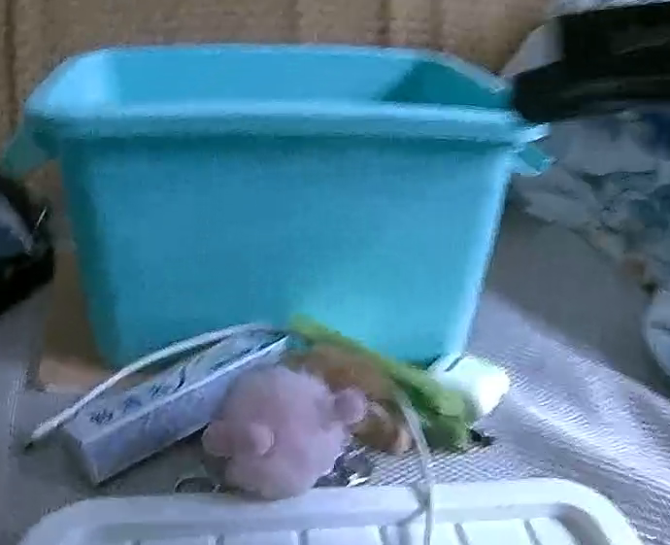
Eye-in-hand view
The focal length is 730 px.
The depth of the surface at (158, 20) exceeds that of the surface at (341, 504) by 322 mm.
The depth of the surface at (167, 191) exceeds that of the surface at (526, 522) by 47 mm.
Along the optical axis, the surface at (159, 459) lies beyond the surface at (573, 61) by 155 mm.
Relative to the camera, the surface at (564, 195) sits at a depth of 565 mm.
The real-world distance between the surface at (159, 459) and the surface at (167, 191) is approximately 126 mm.
